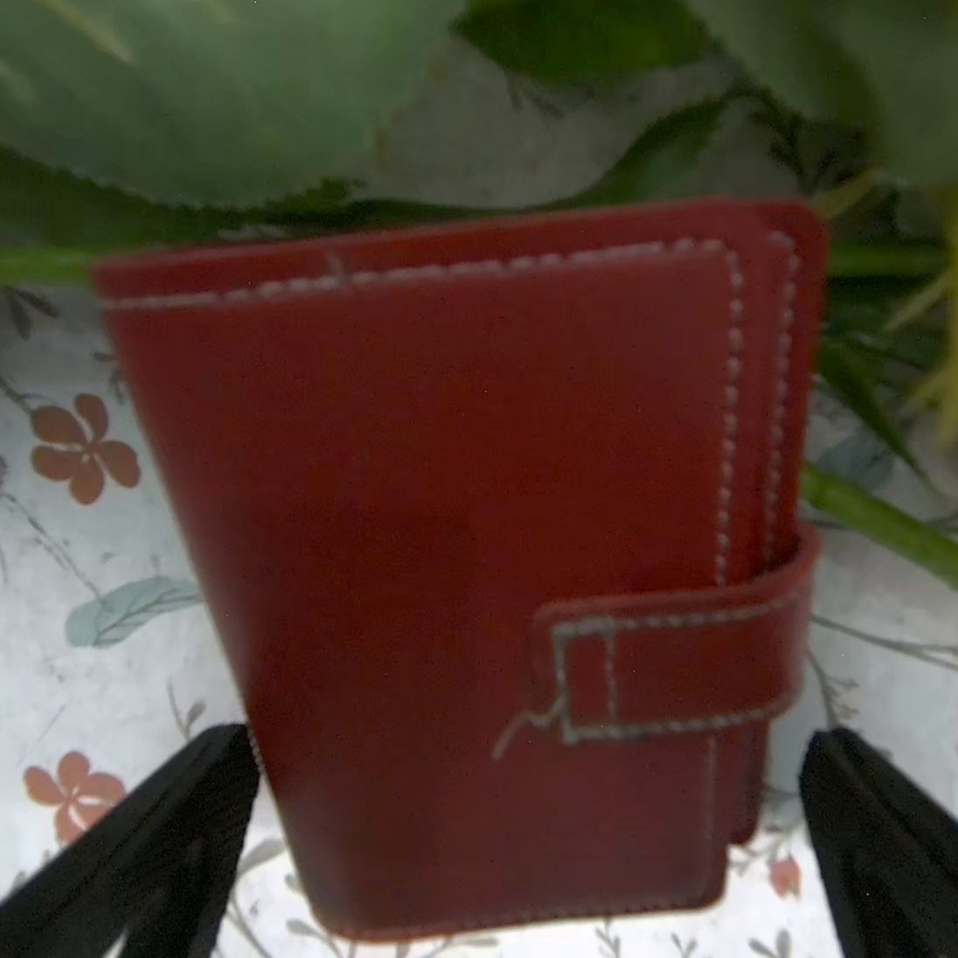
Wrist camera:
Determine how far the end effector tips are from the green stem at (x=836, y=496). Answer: about 6 cm
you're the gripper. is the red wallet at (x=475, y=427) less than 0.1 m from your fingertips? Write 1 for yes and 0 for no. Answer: 1
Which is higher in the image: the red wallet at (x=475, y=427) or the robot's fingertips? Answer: the red wallet at (x=475, y=427)
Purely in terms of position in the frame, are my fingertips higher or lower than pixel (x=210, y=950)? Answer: higher
